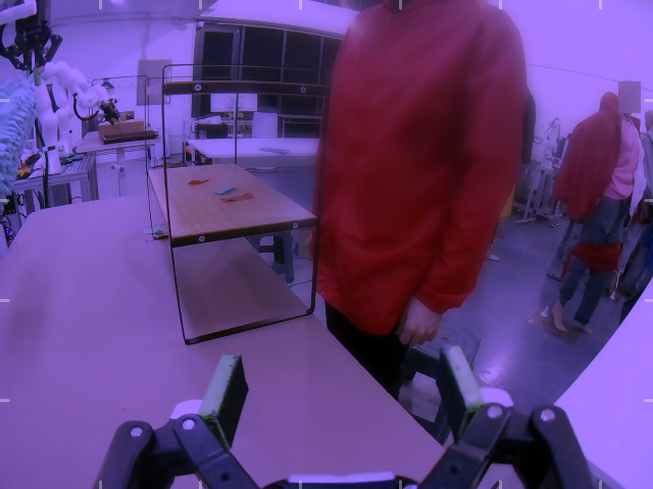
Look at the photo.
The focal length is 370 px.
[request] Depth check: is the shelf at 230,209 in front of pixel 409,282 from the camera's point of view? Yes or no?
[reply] yes
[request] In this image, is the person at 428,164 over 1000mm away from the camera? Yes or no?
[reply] no
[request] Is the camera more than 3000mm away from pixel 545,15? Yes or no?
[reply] yes
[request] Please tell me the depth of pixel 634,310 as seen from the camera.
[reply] Somewhere near 652mm.
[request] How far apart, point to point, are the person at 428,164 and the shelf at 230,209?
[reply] Just about 307mm.
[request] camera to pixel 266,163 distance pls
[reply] Pixel 266,163 sits about 1865mm away.
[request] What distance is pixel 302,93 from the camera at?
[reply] Roughly 425mm.
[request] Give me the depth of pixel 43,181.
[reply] 1721mm or so.
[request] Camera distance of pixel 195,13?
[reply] Approximately 4893mm.
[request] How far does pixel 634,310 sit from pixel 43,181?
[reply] Best guess: 2750mm.
